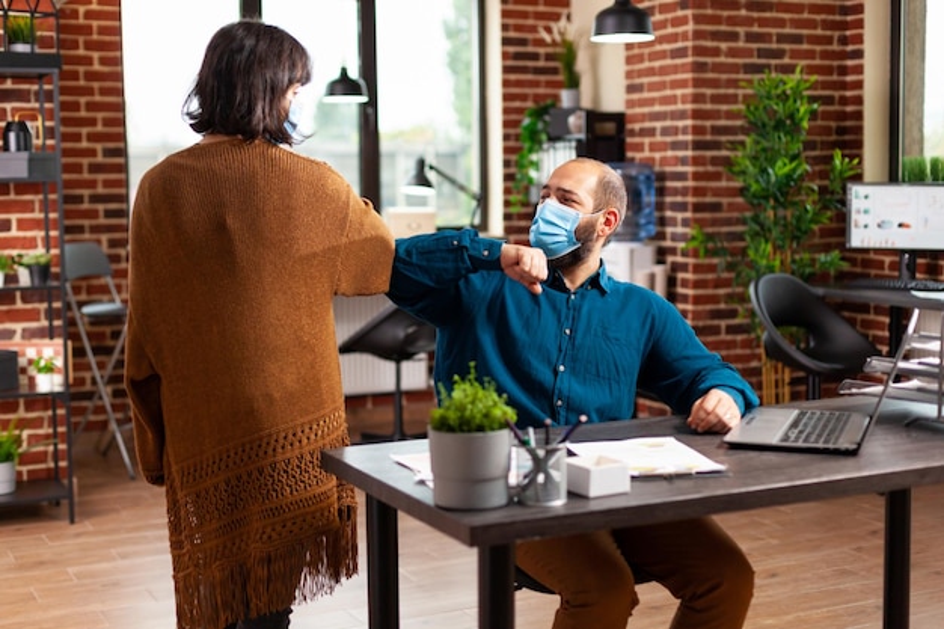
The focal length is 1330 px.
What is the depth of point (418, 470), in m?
2.22
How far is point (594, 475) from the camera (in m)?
2.00
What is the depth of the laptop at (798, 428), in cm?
245.7
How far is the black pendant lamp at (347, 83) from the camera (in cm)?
678.5
